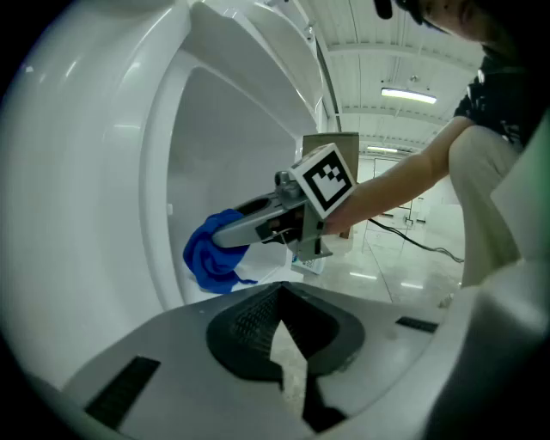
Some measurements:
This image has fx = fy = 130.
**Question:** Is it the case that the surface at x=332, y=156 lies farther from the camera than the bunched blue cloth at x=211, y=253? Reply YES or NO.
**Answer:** NO

